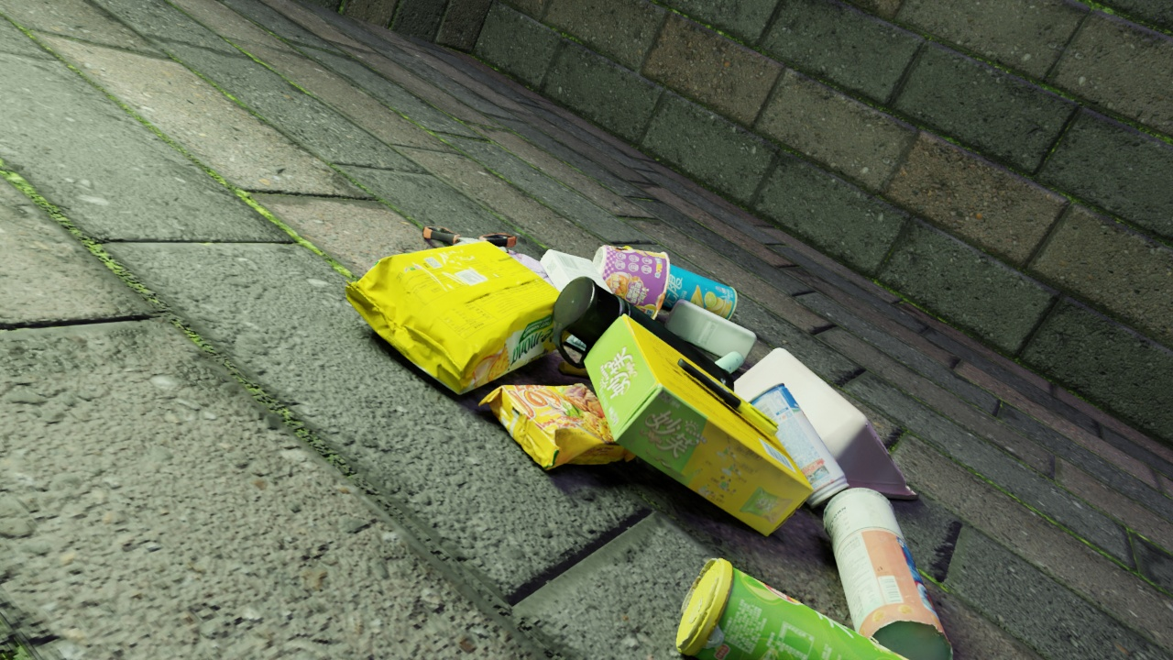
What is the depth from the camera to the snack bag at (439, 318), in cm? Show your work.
Edges: (345, 294), (559, 294)
True span across the view ≈ 22.1 cm
Span in pixels = 559 - 345 = 214 px
Focal length ≈ 840 px
Distance from the camera = focal length × true span / span in pixels = 840 × 22.1 / 214 = 86.7 cm
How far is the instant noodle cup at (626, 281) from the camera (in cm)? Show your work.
Edges: (592, 263), (669, 263)
True span across the view ≈ 11.3 cm
Span in pixels = 669 - 592 = 77 px
Distance from the camera = focal length × true span / span in pixels = 840 × 11.3 / 77 = 123.3 cm
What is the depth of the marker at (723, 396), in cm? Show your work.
Edges: (678, 361), (775, 433)
True span across the view ≈ 11.8 cm
Span in pixels = √((775 - 678)² + (433 - 361)²) = 121 px
Distance from the camera = focal length × true span / span in pixels = 840 × 11.8 / 121 = 81.9 cm
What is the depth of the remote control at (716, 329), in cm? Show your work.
Edges: (670, 312), (750, 350)
True span across the view ≈ 13.5 cm
Span in pixels = √((750 - 670)² + (350 - 312)²) = 89 px
Distance from the camera = focal length × true span / span in pixels = 840 × 13.5 / 89 = 127.4 cm
